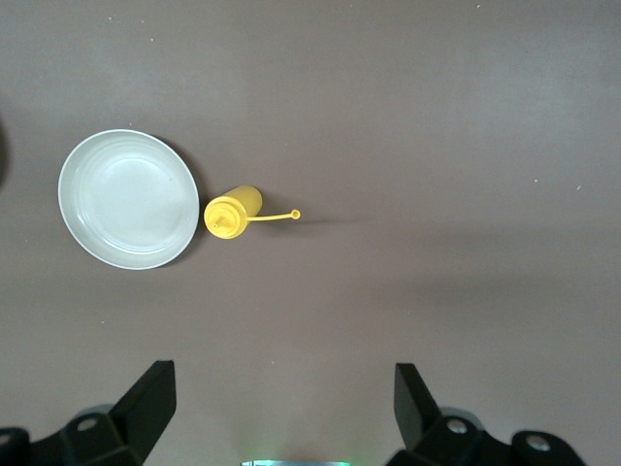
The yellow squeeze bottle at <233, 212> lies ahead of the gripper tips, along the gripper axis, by 24.3 cm.
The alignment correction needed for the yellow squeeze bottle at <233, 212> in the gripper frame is 7.1 cm left and 5.6 cm up.
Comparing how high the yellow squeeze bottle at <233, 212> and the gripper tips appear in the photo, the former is higher.
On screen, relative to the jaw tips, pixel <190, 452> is lower.
